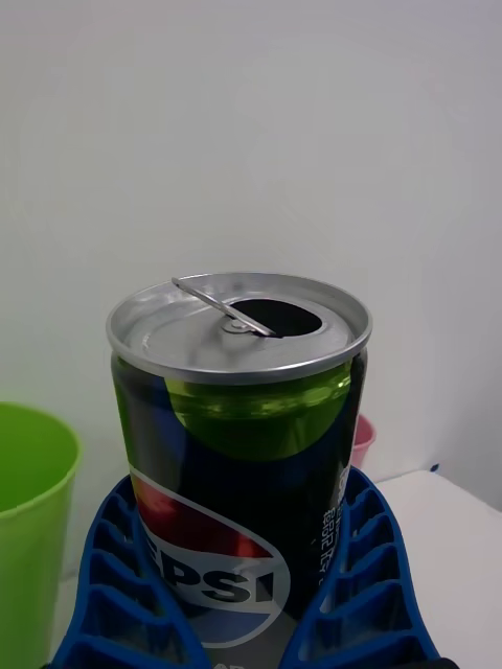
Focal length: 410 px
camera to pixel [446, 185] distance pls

Approximately 61.5 centimeters

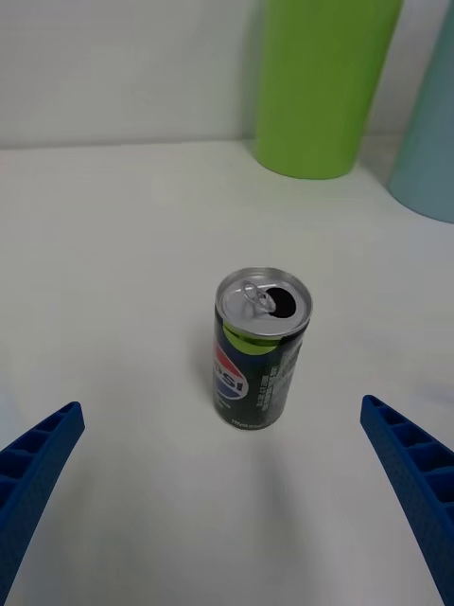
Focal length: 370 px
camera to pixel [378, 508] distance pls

Approximately 22.1 centimeters

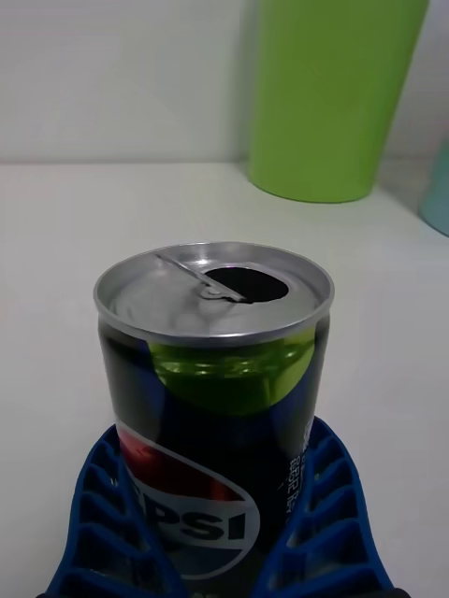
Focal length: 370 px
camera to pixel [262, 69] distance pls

Approximately 36.5 centimeters

